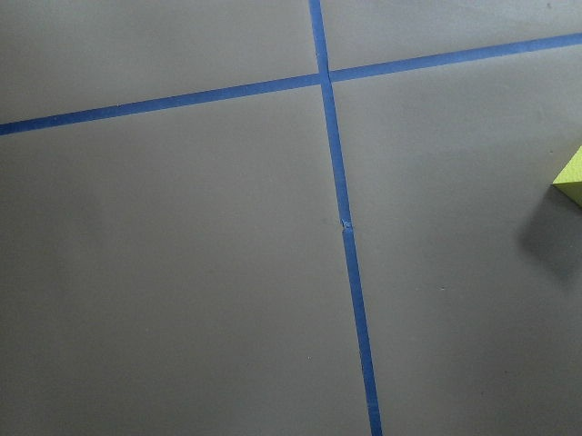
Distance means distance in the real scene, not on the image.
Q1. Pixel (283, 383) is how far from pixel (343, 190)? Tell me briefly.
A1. Somewhere around 18.6 centimeters.

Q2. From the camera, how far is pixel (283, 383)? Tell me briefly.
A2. Maybe 39.0 centimeters.

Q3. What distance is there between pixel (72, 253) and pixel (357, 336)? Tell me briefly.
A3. It's about 27.4 centimeters.

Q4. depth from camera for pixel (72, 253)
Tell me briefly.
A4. Depth: 39.1 centimeters.

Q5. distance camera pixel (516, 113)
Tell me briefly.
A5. About 37.5 centimeters.

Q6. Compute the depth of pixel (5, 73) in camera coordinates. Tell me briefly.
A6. Somewhere near 38.7 centimeters.

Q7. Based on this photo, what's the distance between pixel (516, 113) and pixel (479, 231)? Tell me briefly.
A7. Around 10.9 centimeters, point to point.

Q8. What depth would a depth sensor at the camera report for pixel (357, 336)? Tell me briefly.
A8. It's about 38.6 centimeters away.

